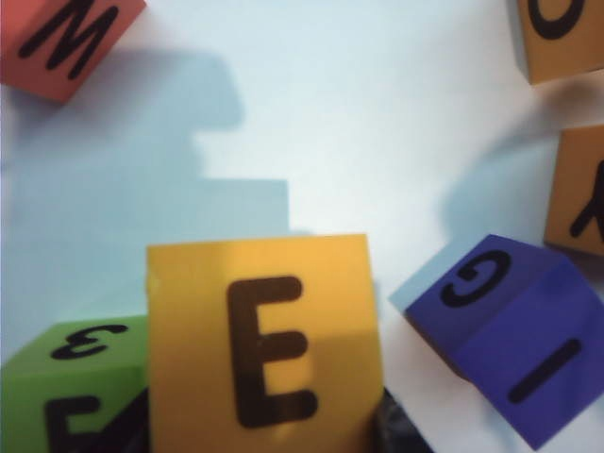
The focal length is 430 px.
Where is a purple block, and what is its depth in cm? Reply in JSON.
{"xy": [512, 316], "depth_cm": 14.4}
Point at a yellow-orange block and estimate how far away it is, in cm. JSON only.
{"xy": [265, 363], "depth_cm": 8.9}
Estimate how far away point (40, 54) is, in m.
0.132
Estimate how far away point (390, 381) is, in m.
0.196
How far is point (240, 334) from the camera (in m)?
0.090
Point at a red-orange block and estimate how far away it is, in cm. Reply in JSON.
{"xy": [55, 40], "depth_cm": 13.3}
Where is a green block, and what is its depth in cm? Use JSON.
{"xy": [72, 379], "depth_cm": 13.2}
